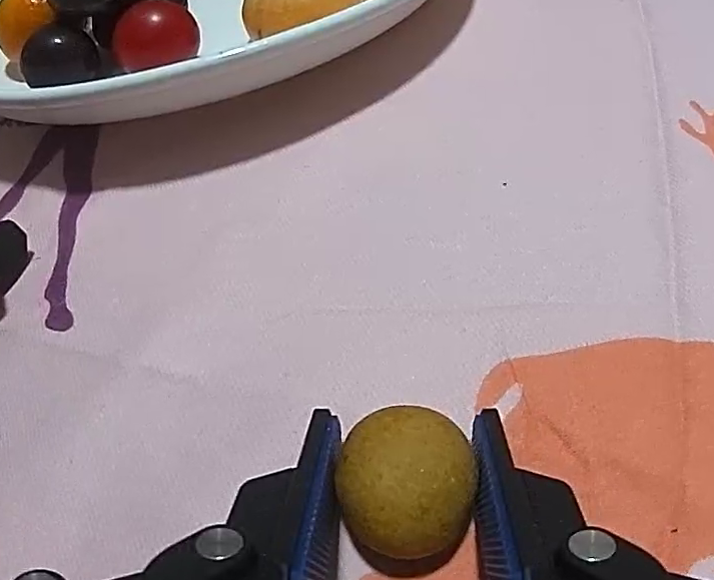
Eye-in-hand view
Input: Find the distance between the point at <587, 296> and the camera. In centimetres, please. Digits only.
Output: 14.6
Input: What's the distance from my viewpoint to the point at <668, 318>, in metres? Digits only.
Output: 0.139
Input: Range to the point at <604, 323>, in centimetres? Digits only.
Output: 14.1
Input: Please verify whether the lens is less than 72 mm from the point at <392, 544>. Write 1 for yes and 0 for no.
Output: 0
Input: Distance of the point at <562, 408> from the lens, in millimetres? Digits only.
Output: 129
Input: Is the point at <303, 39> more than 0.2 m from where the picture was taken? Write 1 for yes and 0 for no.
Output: 0
